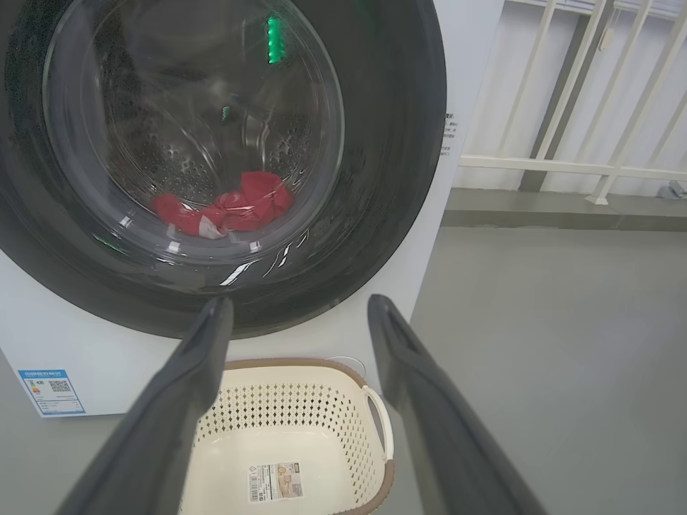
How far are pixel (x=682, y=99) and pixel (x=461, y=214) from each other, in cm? around 83.8 cm
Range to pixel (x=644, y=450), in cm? around 68.2 cm
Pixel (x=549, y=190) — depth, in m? around 1.473 m
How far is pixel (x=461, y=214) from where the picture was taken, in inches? around 53.2 in
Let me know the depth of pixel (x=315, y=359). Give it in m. around 0.532 m
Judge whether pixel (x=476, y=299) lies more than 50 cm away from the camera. yes
